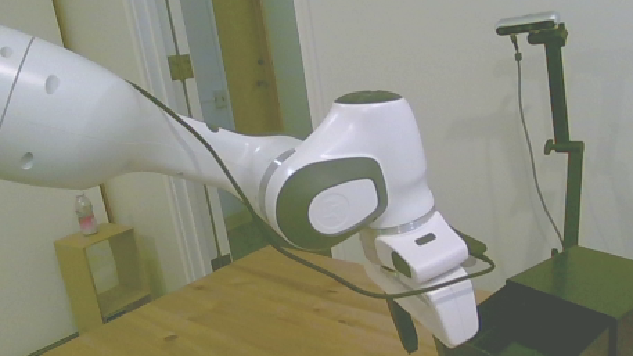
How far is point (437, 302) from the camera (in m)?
0.53
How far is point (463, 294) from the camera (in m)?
0.54
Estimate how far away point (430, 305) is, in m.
0.56
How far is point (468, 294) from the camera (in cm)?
53.9
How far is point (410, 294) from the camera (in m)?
0.59
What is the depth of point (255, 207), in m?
0.56
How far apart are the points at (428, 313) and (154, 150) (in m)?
0.32
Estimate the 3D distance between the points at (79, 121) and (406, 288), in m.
0.37
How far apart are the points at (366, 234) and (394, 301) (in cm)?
14.0
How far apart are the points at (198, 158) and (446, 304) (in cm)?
28.5
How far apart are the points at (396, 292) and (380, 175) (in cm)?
17.9
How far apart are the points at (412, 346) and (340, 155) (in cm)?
31.7
